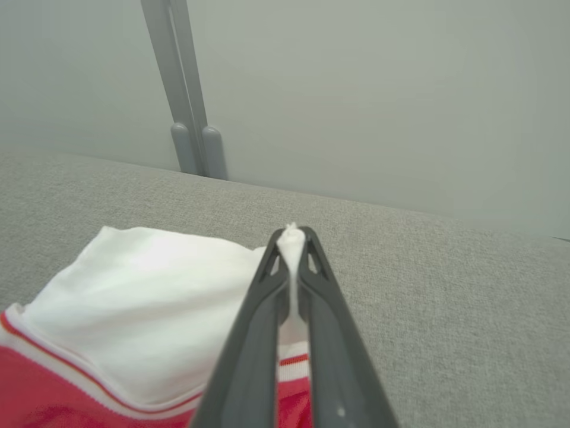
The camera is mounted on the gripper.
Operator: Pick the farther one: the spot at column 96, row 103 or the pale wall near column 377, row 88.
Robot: spot at column 96, row 103
